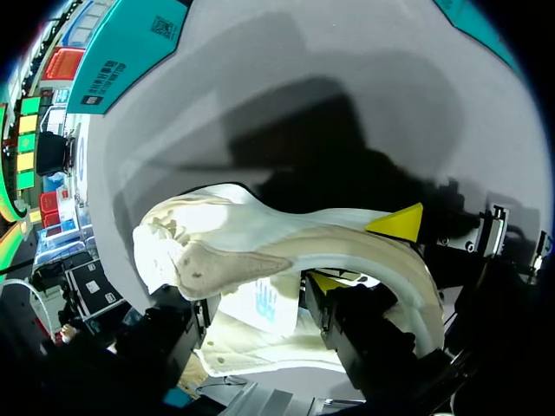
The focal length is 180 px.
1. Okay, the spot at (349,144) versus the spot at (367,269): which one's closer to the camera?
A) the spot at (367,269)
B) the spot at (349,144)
A) the spot at (367,269)
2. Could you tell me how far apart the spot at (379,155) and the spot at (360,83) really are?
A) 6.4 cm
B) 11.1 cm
A) 6.4 cm
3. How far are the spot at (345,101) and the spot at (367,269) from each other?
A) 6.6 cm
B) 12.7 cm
B) 12.7 cm
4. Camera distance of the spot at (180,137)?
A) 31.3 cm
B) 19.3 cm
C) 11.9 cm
B) 19.3 cm
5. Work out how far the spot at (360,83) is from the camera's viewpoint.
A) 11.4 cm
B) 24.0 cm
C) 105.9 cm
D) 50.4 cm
A) 11.4 cm
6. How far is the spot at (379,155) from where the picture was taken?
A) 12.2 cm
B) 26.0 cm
A) 12.2 cm
